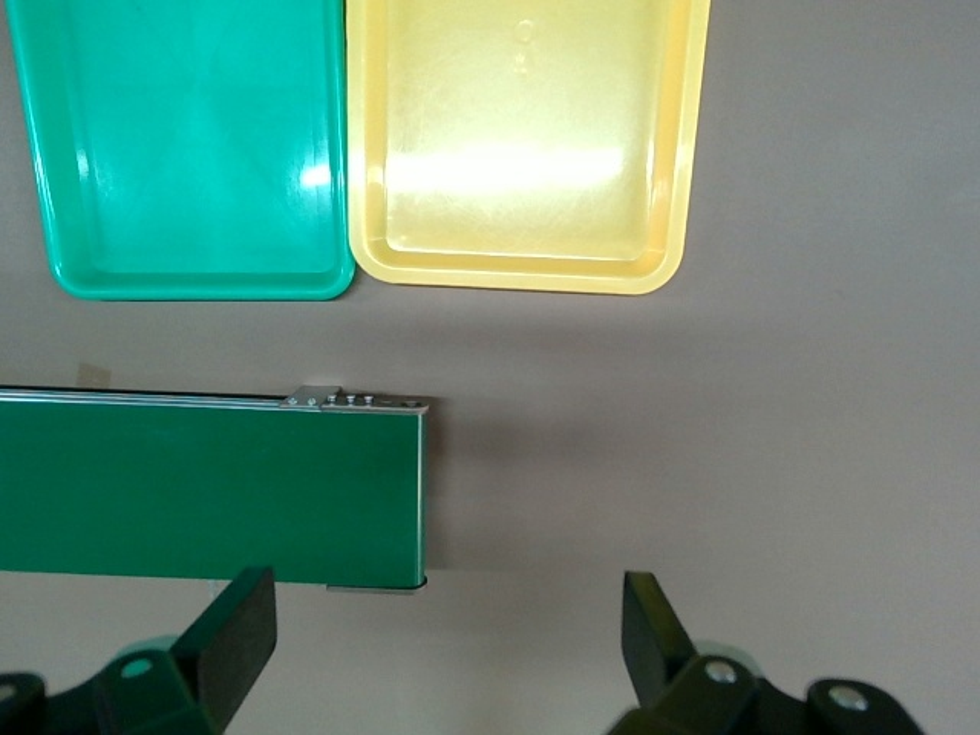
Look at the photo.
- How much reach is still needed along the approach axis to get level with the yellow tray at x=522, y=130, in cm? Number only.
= 33.6
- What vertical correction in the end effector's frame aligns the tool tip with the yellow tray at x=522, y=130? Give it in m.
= 0.214 up
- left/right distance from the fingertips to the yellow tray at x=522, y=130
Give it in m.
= 0.037 to the right
